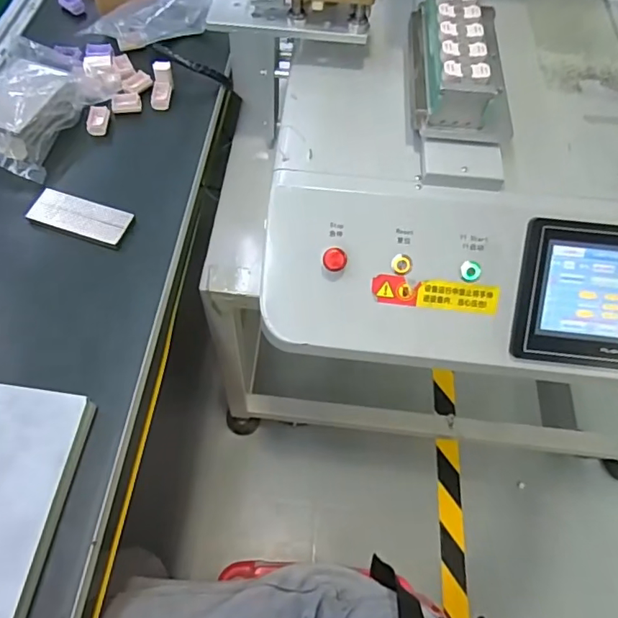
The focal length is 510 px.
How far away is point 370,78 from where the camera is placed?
618 millimetres

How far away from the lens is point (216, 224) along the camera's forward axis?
2.237 feet

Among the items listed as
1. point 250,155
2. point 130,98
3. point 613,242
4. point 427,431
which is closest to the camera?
point 613,242

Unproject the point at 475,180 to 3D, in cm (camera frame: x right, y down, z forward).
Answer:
(16.6, -12.9, 51.0)

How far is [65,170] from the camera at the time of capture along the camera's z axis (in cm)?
57.0

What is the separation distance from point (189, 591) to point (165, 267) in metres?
0.320

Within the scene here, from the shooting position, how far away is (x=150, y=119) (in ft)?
2.051

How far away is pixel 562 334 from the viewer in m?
0.534

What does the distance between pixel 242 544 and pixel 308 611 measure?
64.7cm

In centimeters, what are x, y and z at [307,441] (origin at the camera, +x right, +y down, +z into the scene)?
(-0.5, 30.2, 118.7)

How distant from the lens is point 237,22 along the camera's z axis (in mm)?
571

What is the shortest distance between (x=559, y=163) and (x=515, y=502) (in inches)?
33.97

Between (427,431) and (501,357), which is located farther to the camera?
(427,431)

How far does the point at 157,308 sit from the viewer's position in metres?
0.498

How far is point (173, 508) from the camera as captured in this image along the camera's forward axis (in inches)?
41.87

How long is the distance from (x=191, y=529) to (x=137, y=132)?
32.04 inches

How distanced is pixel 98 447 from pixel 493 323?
0.400 m

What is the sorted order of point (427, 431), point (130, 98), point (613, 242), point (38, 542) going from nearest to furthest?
point (38, 542), point (613, 242), point (130, 98), point (427, 431)

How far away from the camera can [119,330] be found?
481 millimetres

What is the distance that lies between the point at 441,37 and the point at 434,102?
0.242 ft

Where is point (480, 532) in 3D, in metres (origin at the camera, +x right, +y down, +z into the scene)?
(0.359, 0.466, 1.120)

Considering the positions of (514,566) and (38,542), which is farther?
(514,566)

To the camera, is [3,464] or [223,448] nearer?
[3,464]
